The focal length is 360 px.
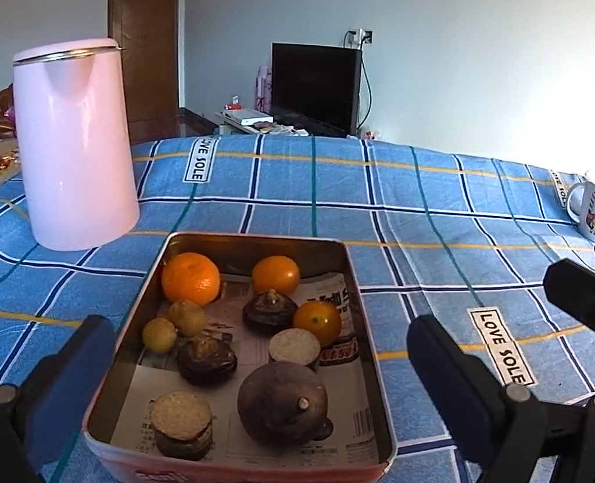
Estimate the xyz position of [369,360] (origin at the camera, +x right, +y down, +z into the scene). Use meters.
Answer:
(0.044, 0.072, 0.204)

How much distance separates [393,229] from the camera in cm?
41.8

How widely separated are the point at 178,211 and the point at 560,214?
0.606m

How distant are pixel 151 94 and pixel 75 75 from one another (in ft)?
14.179

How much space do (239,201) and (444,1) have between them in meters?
1.428

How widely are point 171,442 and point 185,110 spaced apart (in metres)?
4.666

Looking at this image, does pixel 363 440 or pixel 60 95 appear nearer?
pixel 363 440

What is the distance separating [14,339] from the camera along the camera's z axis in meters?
0.206

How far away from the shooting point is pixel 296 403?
0.161 meters

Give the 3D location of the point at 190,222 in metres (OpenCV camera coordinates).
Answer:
(-0.122, -0.021, 0.393)

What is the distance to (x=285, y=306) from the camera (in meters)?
0.259

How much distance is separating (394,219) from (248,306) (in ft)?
0.828

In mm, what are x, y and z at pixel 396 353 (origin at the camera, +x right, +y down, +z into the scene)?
(76, 85, 252)

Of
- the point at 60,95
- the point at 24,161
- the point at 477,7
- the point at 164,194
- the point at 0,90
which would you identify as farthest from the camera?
the point at 0,90

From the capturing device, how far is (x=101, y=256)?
0.321m

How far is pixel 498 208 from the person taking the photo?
479mm

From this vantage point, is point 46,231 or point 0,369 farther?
point 46,231

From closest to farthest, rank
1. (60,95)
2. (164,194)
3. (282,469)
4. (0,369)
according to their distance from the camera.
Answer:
(282,469) < (0,369) < (60,95) < (164,194)

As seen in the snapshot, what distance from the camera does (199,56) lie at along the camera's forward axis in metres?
3.463

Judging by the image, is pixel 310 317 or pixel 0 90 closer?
pixel 310 317

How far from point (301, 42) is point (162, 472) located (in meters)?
2.370

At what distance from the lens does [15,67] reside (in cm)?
22.9

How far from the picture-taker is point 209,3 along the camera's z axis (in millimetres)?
2967
